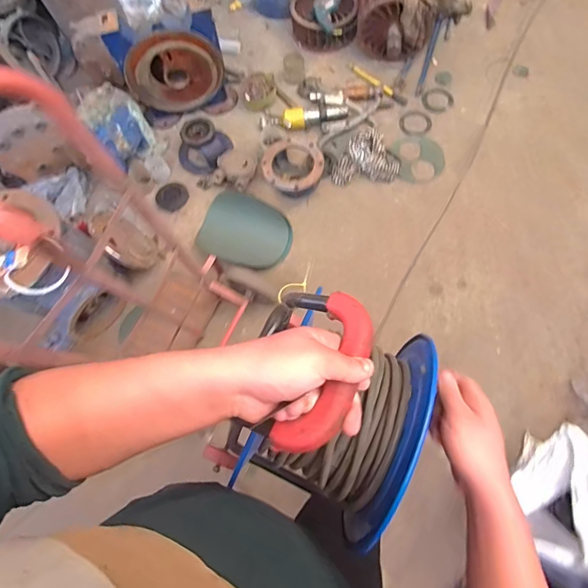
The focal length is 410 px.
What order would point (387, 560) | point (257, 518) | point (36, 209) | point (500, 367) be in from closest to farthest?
point (257, 518), point (36, 209), point (387, 560), point (500, 367)

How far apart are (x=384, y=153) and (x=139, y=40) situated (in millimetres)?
1062

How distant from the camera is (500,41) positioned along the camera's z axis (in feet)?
6.17

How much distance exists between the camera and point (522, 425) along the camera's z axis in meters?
1.41

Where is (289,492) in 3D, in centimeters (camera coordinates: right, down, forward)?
(-1.2, 62.4, 138.7)

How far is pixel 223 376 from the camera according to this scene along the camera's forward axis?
1.140 feet

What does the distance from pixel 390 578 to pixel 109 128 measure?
183.1 centimetres

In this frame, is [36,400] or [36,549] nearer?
[36,549]

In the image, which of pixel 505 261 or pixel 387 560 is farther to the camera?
pixel 505 261

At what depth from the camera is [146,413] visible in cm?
37.0

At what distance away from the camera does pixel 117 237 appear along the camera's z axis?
5.358ft

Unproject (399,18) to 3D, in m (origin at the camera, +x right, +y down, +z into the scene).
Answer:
(0.455, -1.187, 1.650)

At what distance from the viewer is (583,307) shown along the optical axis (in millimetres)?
1500

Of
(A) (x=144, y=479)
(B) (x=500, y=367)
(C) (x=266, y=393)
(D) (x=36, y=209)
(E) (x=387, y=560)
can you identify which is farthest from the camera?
(B) (x=500, y=367)

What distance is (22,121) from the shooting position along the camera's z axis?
1457 millimetres

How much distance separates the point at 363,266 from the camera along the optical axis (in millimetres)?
1620

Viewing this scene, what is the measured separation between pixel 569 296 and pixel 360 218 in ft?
2.71

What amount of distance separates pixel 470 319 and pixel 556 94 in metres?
1.15

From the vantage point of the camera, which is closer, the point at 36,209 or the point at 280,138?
the point at 36,209

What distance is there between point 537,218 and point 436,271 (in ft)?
1.56

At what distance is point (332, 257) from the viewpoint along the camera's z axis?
1636mm

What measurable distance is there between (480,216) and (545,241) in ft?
0.84

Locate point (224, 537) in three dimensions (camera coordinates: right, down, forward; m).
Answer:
(-0.074, 0.257, 0.470)
